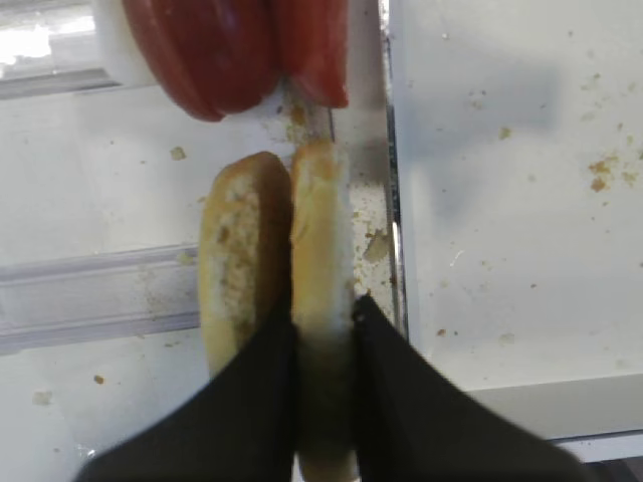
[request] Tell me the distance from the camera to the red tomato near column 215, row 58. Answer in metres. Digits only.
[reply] 0.133
